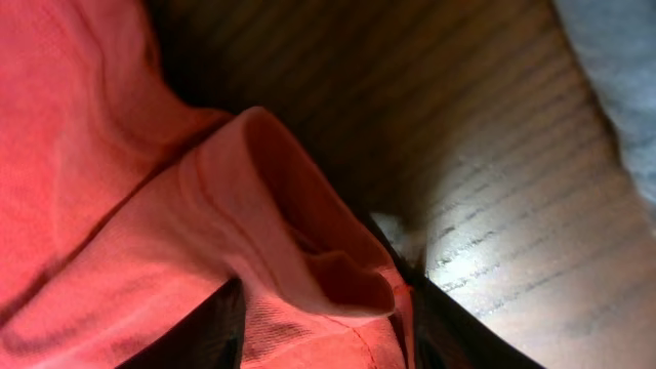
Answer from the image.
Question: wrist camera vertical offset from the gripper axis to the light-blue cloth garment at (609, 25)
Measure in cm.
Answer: Up: 7.2 centimetres

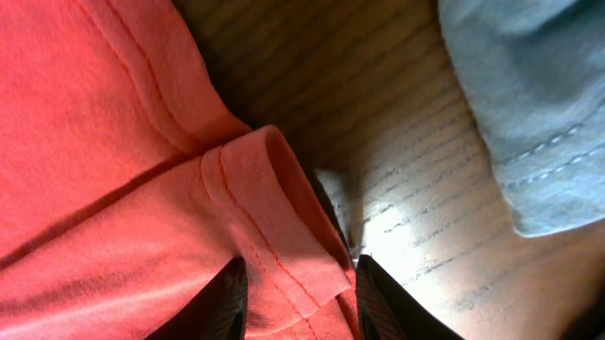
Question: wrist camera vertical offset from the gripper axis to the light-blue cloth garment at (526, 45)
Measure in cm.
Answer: Up: 6.8 centimetres

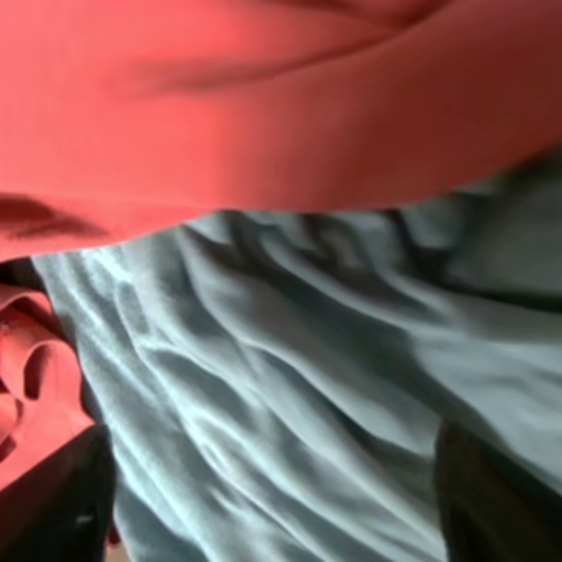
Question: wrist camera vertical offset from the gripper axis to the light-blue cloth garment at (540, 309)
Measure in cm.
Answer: Up: 1.6 centimetres

